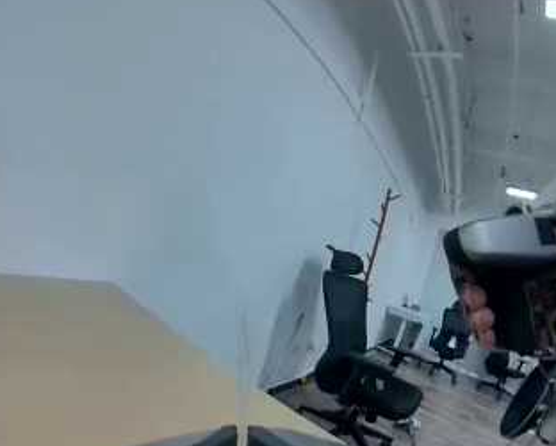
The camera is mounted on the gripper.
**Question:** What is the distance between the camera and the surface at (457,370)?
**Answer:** 3779 millimetres

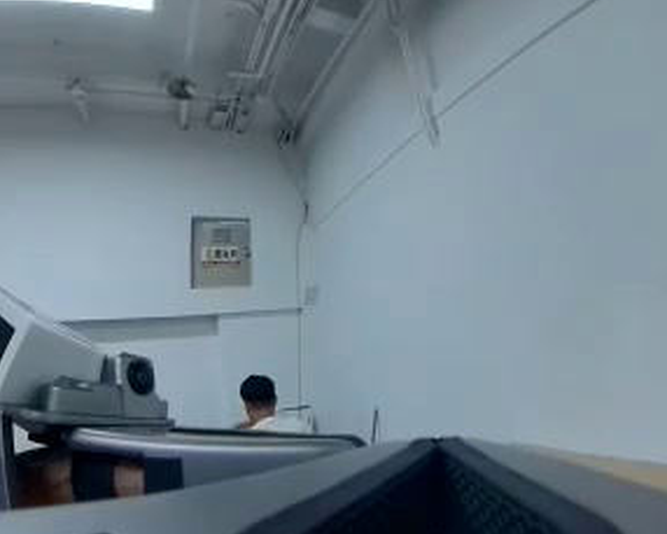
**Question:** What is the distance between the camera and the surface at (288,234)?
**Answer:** 2875 millimetres

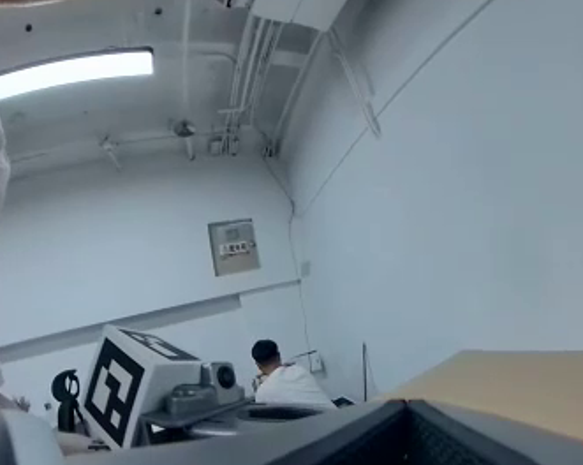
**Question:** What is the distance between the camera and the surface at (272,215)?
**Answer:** 2961 millimetres

